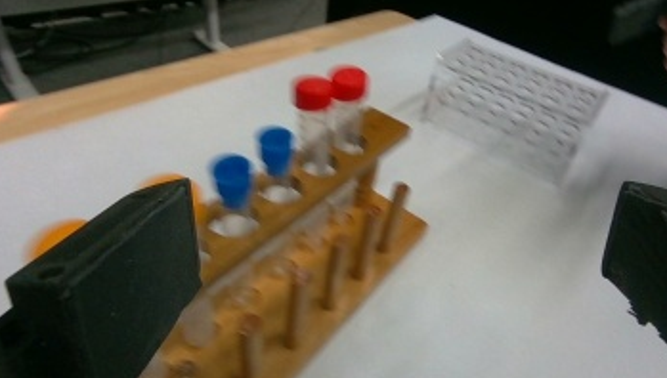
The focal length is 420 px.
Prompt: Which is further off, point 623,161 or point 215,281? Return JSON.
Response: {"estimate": "point 623,161"}

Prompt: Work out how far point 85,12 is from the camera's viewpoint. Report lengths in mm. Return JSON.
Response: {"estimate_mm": 1954}

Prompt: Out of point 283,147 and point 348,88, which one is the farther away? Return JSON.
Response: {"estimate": "point 348,88"}

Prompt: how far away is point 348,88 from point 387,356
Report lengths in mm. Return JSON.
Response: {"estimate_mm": 155}

